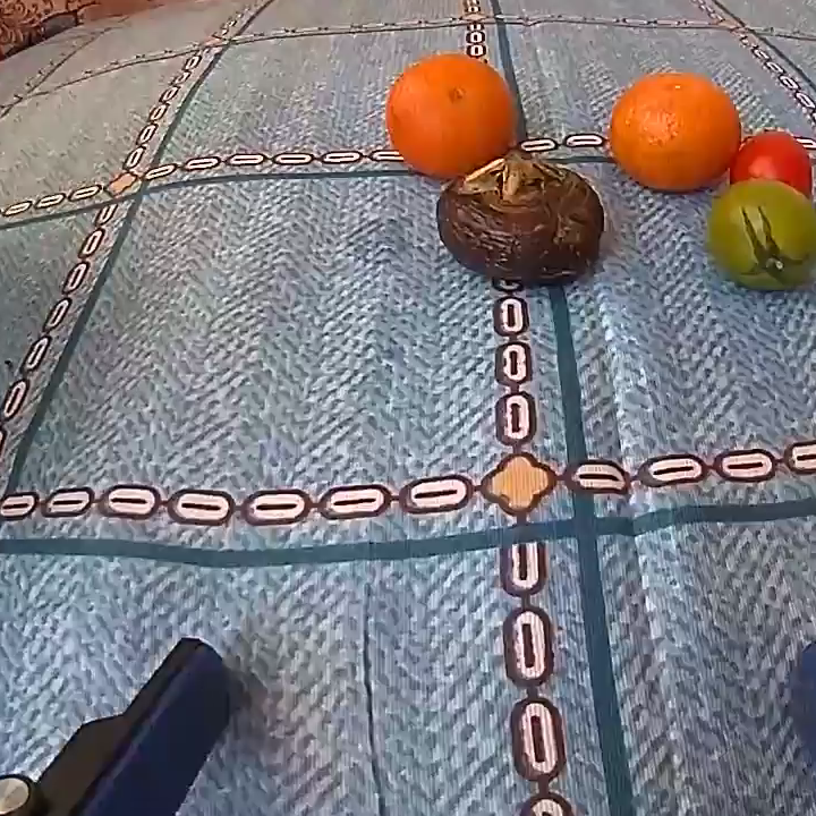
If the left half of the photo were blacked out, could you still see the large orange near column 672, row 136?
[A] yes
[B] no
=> A
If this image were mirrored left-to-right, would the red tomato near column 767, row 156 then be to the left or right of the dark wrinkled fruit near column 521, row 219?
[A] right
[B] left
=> B
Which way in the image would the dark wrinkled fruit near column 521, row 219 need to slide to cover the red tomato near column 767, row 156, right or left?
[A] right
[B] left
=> A
